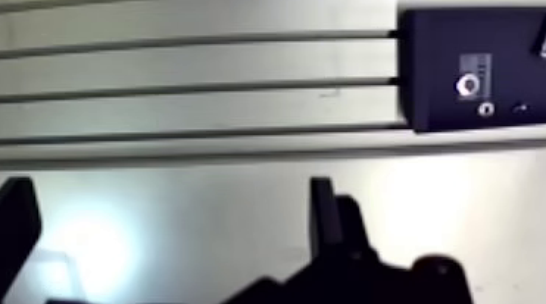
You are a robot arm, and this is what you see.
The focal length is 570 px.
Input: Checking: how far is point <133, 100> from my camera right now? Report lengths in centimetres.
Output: 57.5 centimetres
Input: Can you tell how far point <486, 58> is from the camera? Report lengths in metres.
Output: 0.561 metres
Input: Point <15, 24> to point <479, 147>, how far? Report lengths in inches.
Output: 20.5 inches
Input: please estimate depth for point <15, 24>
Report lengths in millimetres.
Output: 538 millimetres
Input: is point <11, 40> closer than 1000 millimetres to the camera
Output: Yes
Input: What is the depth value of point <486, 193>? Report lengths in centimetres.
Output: 61.9 centimetres
